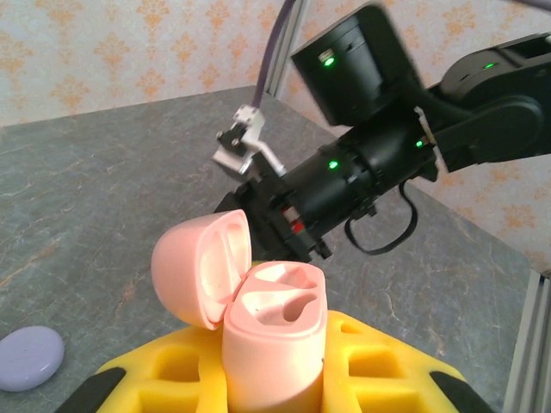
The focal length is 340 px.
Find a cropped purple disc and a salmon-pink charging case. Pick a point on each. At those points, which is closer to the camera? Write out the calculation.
Cropped purple disc: at (31, 352), depth ≈ 26.4 cm
Salmon-pink charging case: at (270, 305), depth ≈ 7.5 cm
Comparison: 7.5 < 26.4
Answer: salmon-pink charging case
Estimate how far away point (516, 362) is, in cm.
41.9
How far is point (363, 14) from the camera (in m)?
0.205
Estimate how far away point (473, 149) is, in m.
0.204
